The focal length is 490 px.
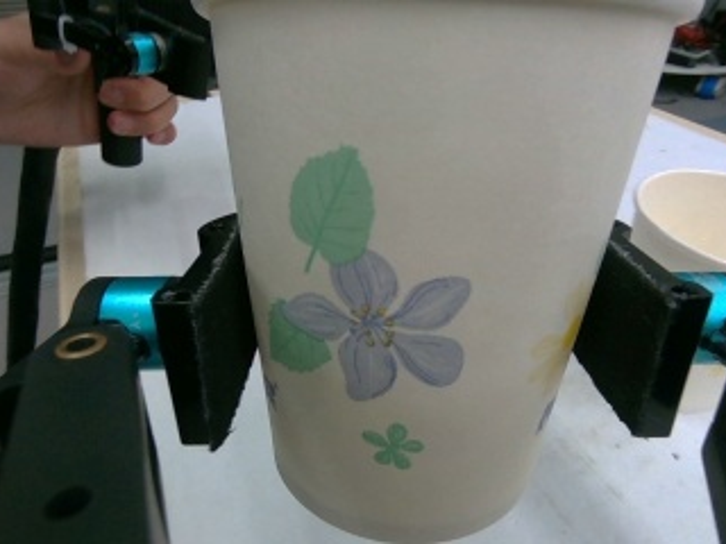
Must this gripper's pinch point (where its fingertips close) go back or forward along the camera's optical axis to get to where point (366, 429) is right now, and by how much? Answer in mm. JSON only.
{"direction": "back", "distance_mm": 29}

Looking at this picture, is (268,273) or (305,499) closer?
(268,273)

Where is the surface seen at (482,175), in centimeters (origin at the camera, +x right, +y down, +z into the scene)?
(1.5, -1.2, 6.2)

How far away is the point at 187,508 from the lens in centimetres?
17.4

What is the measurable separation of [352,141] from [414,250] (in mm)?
17

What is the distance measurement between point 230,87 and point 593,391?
0.664ft

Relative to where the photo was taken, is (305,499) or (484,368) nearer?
(484,368)

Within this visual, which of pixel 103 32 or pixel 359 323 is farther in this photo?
pixel 103 32

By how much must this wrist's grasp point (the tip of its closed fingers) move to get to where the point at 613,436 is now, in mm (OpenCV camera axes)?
(90, 60, 83)

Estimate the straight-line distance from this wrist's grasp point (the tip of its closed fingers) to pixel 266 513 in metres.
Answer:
0.11

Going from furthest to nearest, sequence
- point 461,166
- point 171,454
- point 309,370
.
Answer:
point 171,454 → point 309,370 → point 461,166

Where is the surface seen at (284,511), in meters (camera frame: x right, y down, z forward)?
(-0.027, 0.084, 0.173)

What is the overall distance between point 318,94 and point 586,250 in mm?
46

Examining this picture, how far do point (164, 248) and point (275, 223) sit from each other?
0.25m

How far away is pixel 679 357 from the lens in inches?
2.85

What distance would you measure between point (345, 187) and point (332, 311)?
0.067 feet

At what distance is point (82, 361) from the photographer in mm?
66

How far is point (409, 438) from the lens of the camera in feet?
0.27

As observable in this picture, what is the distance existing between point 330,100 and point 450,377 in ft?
0.15

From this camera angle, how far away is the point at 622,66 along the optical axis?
6.0cm

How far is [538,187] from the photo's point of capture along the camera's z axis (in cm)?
6.4

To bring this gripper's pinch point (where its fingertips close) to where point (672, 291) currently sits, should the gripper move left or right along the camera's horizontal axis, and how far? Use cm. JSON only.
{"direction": "right", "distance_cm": 3.6}

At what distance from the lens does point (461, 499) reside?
0.09 m

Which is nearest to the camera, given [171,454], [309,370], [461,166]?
[461,166]

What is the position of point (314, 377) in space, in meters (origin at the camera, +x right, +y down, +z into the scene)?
(-0.008, 0.018, 0.084)

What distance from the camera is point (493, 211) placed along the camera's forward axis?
0.212 feet

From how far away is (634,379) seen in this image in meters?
0.08
